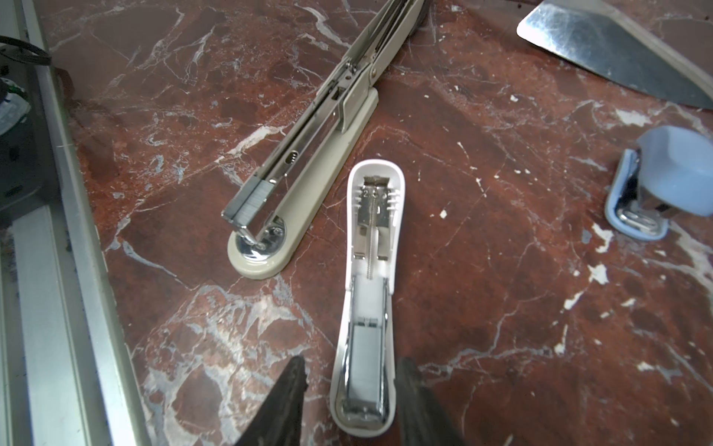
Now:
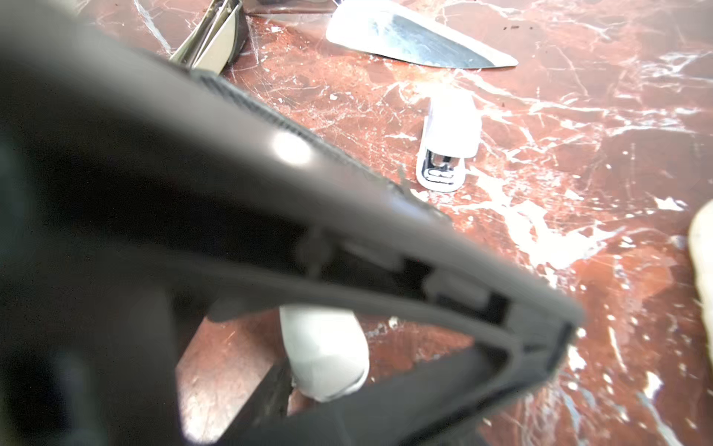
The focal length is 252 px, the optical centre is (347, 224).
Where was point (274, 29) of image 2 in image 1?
[454, 8]
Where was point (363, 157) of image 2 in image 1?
[542, 172]
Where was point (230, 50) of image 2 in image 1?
[413, 24]
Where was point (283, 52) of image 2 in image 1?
[462, 35]
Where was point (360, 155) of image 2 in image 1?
[539, 170]
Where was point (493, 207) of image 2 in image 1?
[694, 274]
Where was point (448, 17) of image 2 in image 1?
[665, 34]
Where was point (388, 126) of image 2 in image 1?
[574, 147]
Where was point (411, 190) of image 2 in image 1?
[594, 224]
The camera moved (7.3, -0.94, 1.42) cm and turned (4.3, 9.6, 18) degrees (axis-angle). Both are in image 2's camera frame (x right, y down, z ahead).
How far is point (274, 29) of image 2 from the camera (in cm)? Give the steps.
Same point in image 1: (454, 8)
Lens distortion: small, but non-square pixels can throw off triangulation
Depth ≈ 25.6 cm
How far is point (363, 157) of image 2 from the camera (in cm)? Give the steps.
Same point in image 1: (542, 172)
Lens distortion: small
Without the rotation = (542, 172) rotated by (-4.3, -9.6, -18) degrees = (460, 151)
Shift in x = 460 − 363 = 97 px
Pixels from centre = 460 − 347 = 113 px
Depth = (focal length × move right − pixels from centre × move ahead) / shift = (252 × 7.3 − 113 × 1.42) / 97 = (1839.6 − 160.46) / 97 = 1679.14 / 97 = 17.3 cm
